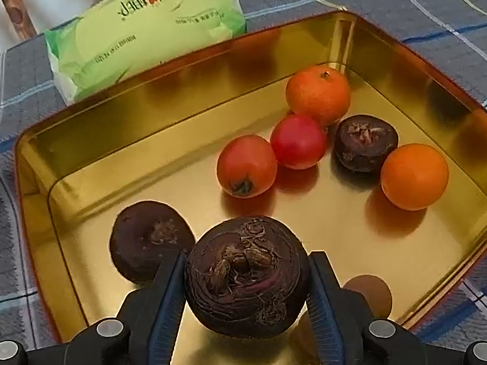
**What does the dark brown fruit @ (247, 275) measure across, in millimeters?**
Approximately 39 millimeters

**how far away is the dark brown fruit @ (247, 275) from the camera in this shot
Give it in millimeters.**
Approximately 104 millimeters

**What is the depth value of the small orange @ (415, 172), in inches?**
Approximately 6.7 inches

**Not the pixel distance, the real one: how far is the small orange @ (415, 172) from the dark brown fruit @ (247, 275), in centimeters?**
Approximately 11.4 centimeters

